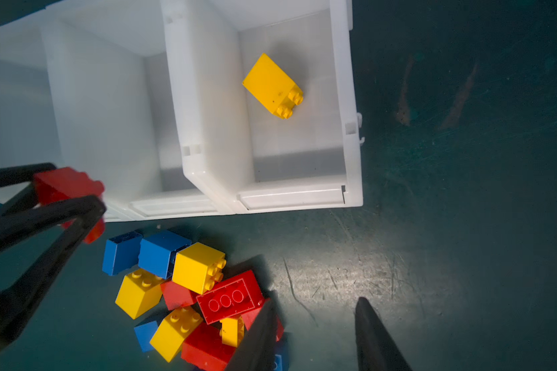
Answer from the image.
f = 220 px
Operator: When shrinking the frame from the left edge only, which survives the crop longest, the yellow lego @ 268,83 or the chunky blue plastic brick @ 122,245?
Robot: the yellow lego
Operator: Would tapping the chunky blue plastic brick @ 122,245 from the right move it closer to the middle of the image?
Robot: no
Operator: If the yellow brick @ 180,323 and the yellow lego @ 268,83 traded places, would the yellow brick @ 180,323 then be on the right or left of the yellow lego @ 268,83 in the photo?
Robot: right
Operator: Would a gripper nudging the yellow brick @ 180,323 straight to the image's closest side edge push it right or left?
Robot: left
